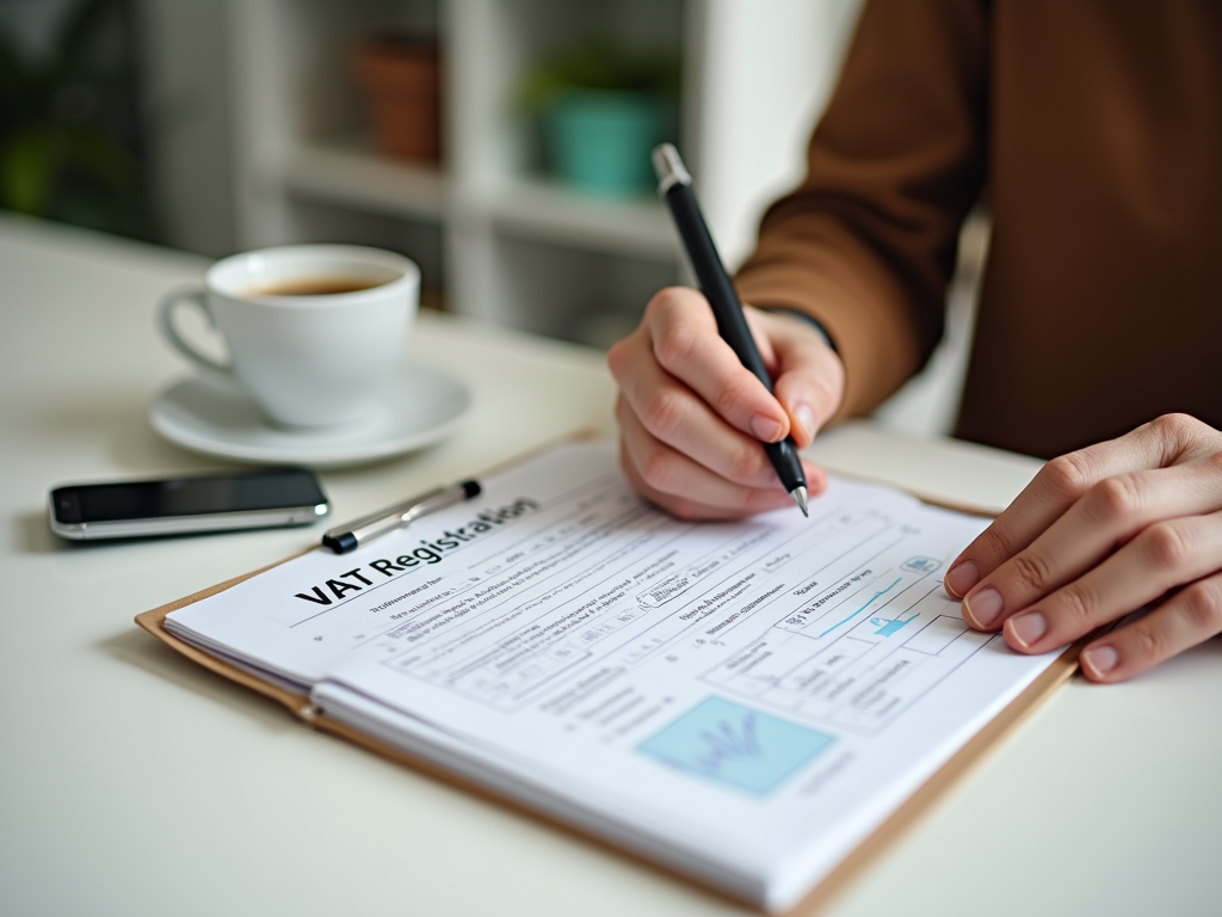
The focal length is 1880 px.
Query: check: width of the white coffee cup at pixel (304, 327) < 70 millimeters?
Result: no
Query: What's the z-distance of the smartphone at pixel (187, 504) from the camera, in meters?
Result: approximately 0.757 meters
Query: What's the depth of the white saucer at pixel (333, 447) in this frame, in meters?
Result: approximately 0.823 meters
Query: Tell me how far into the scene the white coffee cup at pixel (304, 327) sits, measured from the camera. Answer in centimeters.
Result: approximately 80.0 centimeters
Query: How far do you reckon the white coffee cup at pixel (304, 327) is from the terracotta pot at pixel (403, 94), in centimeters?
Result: approximately 105.2 centimeters
